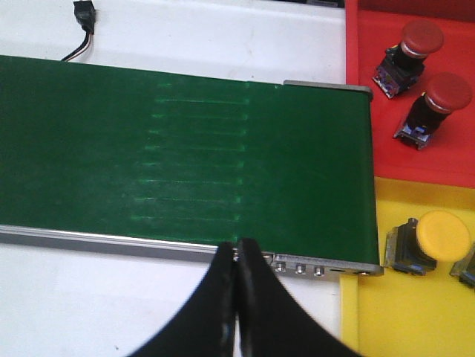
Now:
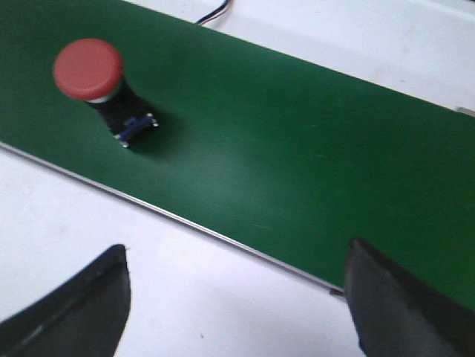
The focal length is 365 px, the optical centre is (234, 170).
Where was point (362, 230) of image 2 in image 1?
[230, 198]
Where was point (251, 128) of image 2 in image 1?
[115, 136]
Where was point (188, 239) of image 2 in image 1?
[87, 261]
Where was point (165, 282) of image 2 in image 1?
[70, 309]
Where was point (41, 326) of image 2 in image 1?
on the gripper
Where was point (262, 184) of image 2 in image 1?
[134, 182]
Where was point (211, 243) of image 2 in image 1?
[110, 258]
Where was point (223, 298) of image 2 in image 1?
[132, 306]
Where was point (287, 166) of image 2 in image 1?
[154, 161]
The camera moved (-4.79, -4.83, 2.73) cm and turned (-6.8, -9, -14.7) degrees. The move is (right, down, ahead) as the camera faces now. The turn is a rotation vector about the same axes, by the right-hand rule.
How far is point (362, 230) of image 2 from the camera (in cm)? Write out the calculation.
Same point in image 1: (230, 198)
Lens distortion: small
With the camera's turn undone = (230, 198) rotated by (6.8, 9, 14.7) degrees = (286, 161)
Disparity in x = 286 - 362 = -76 px
Pixels from centre = 286 - 234 = 52 px
Depth = (focal length · move right - pixels from centre · move ahead) / disparity = (365 · (-4.79) - 52 · 2.73) / (-76) = (-1748.35 - 141.96) / (-76) = -1890.31 / (-76) = 24.9 cm
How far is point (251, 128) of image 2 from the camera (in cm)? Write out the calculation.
Same point in image 1: (115, 136)
Lens distortion: small
With the camera's turn undone = (115, 136) rotated by (6.8, 9, 14.7) degrees = (191, 72)
Disparity in x = 191 - 251 = -60 px
Pixels from centre = 191 - 234 = -43 px
Depth = (focal length · move right - pixels from centre · move ahead) / disparity = (365 · (-4.79) - (-43) · 2.73) / (-60) = (-1748.35 - (-117.39)) / (-60) = -1630.96 / (-60) = 27.2 cm
